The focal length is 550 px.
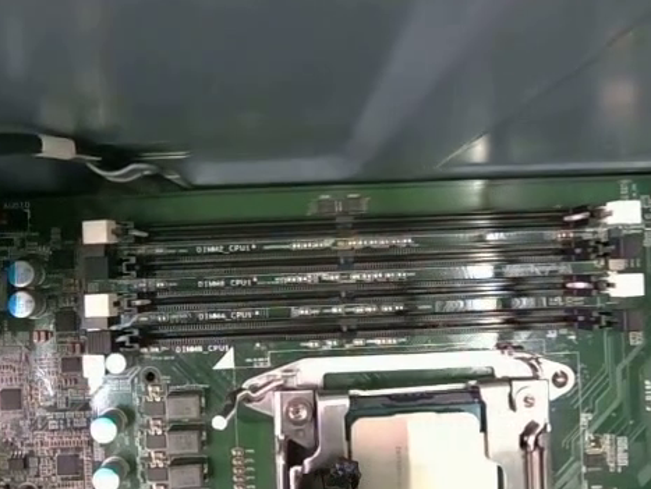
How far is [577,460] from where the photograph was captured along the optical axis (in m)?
0.174

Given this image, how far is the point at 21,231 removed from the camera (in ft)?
0.540

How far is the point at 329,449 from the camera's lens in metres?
0.160

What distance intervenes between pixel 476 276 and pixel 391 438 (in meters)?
0.056

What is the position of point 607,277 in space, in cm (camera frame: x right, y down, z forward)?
(8.1, 1.0, 16.3)

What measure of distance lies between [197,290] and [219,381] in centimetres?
2.9

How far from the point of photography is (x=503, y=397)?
16.8 centimetres

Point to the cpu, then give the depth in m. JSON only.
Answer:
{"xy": [420, 463], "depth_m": 0.162}

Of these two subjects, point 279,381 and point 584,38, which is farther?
point 279,381

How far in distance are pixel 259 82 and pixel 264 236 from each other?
77mm

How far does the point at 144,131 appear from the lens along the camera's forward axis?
0.122 meters

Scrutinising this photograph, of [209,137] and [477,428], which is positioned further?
[477,428]

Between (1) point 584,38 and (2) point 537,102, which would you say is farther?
(2) point 537,102

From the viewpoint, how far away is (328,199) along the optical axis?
0.563 feet

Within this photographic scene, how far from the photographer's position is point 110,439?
6.10 inches

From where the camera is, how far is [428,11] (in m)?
0.073

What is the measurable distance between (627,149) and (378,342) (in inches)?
3.44

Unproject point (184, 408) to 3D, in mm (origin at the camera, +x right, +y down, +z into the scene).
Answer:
(-42, 49, 158)
